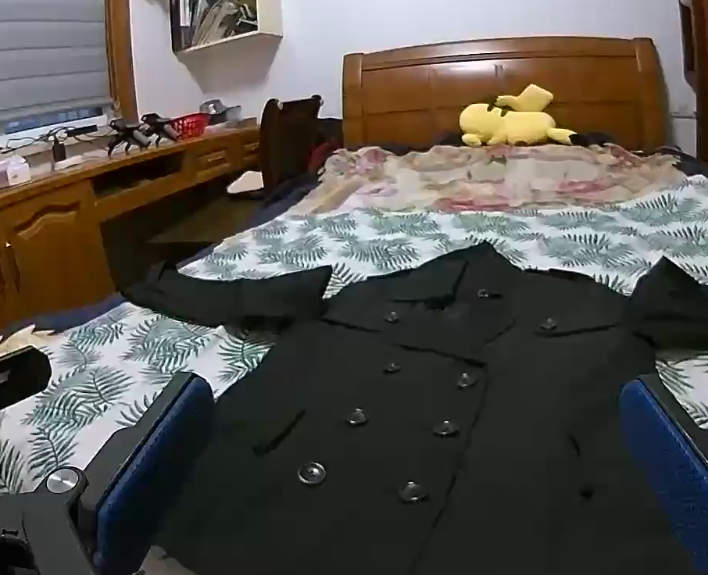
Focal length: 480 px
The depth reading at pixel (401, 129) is 214 cm.
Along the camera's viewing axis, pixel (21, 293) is 113 cm out.
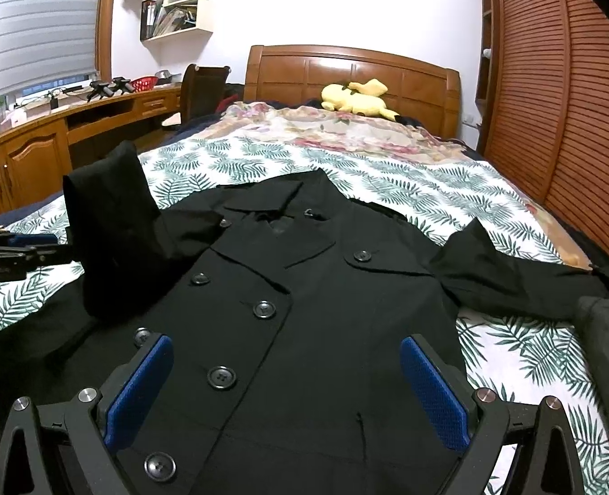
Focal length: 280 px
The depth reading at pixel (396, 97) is 164 cm.
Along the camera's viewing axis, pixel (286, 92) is 172 cm out.
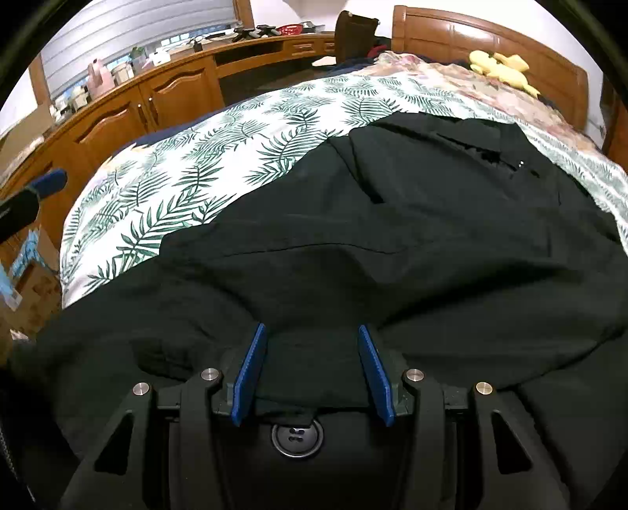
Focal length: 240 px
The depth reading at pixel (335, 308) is 14 cm.
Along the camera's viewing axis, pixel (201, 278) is 15 cm out.
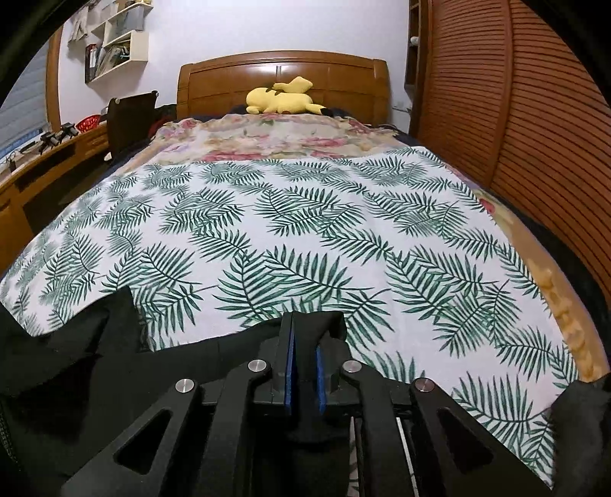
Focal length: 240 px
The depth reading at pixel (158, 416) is 5 cm.
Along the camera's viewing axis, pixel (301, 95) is 123 cm out.
